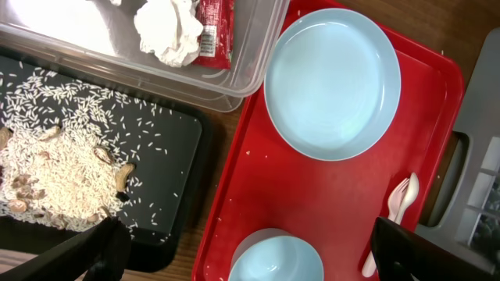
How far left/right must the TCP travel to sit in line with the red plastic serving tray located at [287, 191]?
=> right by 5cm
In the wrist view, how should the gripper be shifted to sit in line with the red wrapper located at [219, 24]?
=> left by 3cm, up by 7cm
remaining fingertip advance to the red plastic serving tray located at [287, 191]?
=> ~20cm
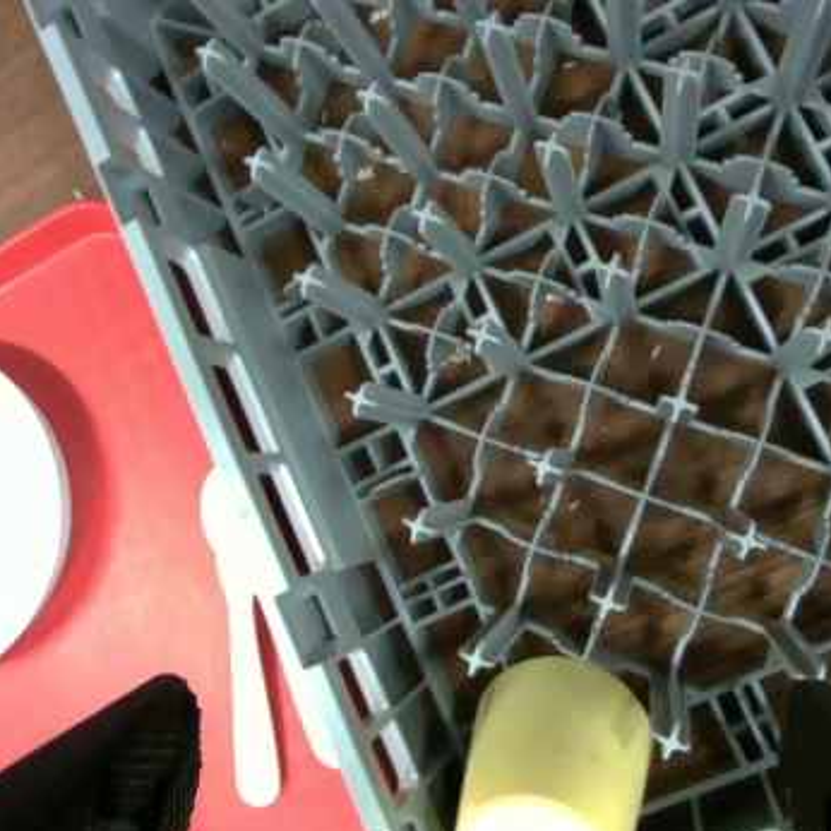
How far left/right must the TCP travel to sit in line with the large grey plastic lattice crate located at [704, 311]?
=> right by 10cm
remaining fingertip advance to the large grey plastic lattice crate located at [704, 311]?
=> ~27cm
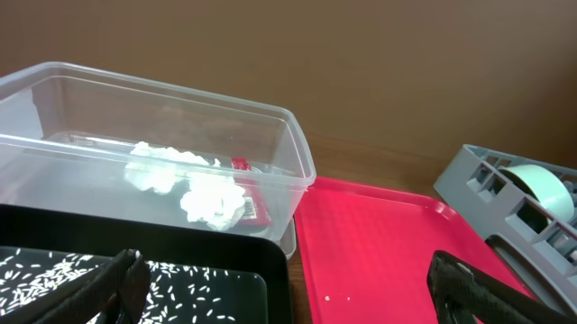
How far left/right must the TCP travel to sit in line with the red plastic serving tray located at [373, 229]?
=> right by 12cm
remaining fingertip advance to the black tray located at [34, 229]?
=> ~13cm
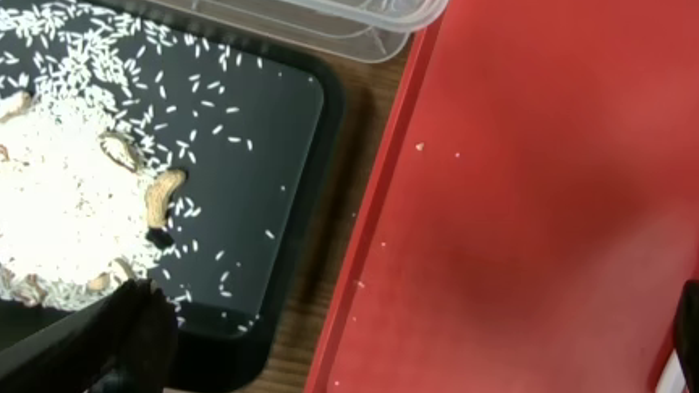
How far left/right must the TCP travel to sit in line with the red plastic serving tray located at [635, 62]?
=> right by 14cm
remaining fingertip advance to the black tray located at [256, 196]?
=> ~18cm
